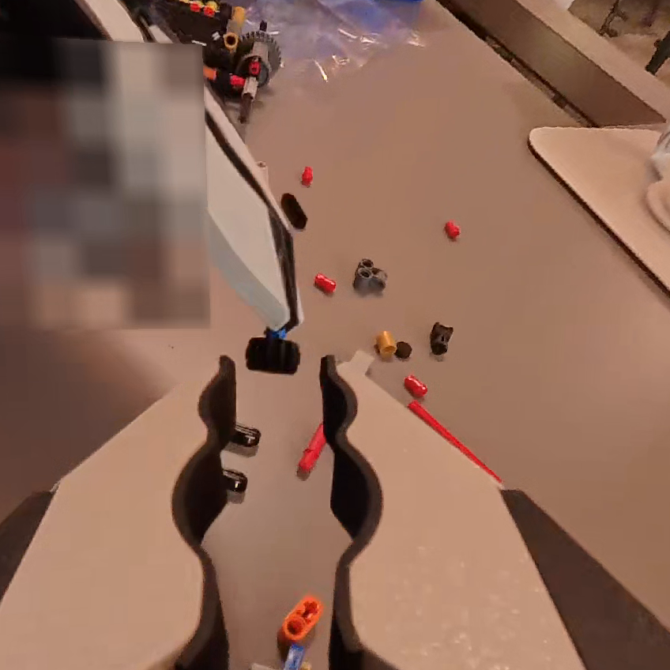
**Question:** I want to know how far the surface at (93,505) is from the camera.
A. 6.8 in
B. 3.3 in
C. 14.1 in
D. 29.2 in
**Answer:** B.

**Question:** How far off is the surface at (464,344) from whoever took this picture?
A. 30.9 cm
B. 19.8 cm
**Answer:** A.

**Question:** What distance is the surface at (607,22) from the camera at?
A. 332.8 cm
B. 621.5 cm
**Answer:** A.

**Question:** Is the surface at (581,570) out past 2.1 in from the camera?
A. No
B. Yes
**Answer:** B.

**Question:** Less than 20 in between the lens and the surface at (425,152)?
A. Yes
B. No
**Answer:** A.

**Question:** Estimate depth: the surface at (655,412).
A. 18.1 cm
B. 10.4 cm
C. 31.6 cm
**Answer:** C.

